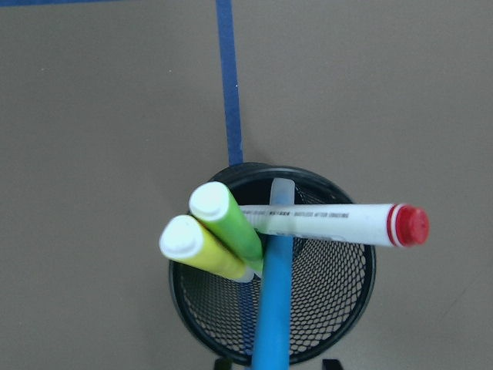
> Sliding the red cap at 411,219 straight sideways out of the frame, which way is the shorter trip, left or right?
right
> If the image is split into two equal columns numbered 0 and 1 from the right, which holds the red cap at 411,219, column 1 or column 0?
column 0
